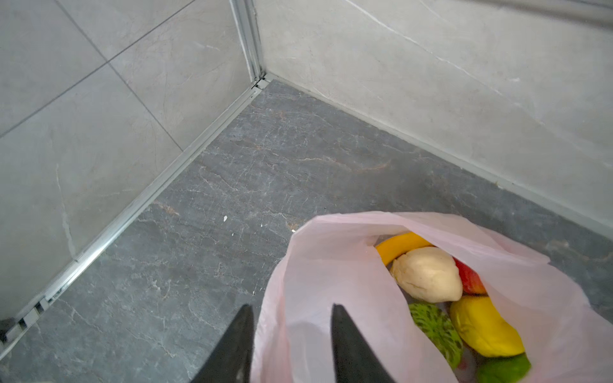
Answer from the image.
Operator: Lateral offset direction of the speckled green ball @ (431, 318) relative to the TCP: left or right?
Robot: right
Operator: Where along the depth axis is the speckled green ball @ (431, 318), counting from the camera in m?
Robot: 0.260 meters
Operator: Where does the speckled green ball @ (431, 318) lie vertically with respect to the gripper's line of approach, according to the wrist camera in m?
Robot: 0.159 meters down
